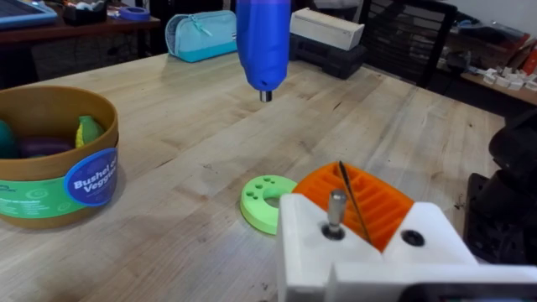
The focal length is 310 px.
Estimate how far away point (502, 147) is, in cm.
37.4
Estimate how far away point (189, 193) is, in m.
0.37
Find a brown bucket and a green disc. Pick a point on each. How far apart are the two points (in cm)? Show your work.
Brown bucket: at (56, 104), depth ≈ 34.0 cm
Green disc: at (267, 187), depth ≈ 37.4 cm
Difference across the image ≈ 25.4 cm
Depth difference = 37.4 − 34.0 = 3.4 cm
Total distance = √(difference across the image² + depth difference²) = √(25.4² + 3.4²) = 25.6 cm
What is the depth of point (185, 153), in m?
0.43
